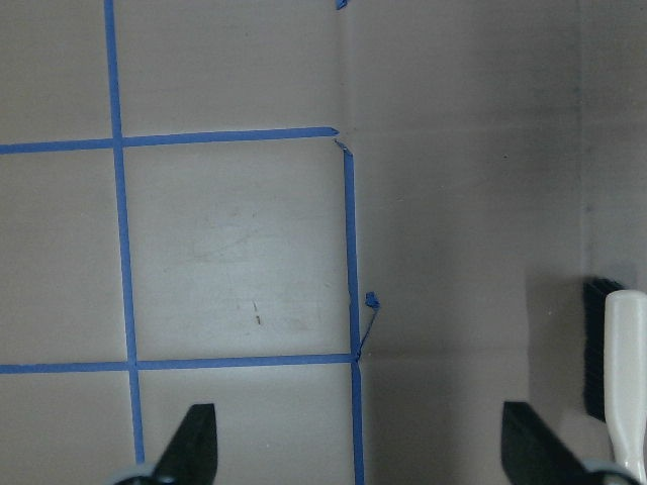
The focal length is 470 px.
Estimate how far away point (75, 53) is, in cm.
48.4
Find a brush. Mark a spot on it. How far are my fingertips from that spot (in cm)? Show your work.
Where the fingertips would meet: pixel (362, 412), depth ≈ 16.0 cm
Brush: pixel (614, 308), depth ≈ 43.0 cm
Ahead = object depth - fingertip depth = 43.0 - 16.0 = 27.0 cm
Right of the fingertips ≈ 25.2 cm
Down from the fingertips ≈ 0.2 cm
Straight-line distance = sqrt(ahead^2 + right^2 + down^2) = sqrt(27.0^2 + 25.2^2 + 0.2^2) = 36.9 cm
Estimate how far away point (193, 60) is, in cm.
48.2
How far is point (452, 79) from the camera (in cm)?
47.6
